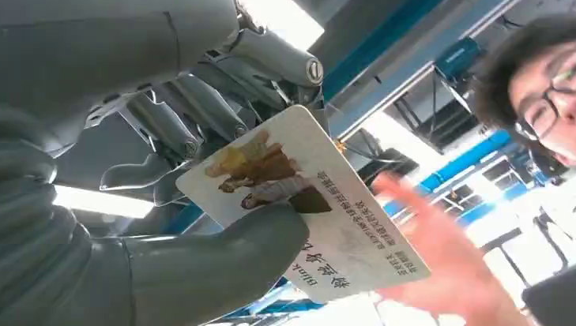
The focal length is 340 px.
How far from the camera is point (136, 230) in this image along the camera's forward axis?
3.382 meters

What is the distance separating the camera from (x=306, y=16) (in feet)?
5.916

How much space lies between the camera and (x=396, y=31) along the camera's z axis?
2173 millimetres

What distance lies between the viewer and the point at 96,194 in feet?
7.651

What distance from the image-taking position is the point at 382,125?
268.6 centimetres

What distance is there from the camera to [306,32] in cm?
188.4
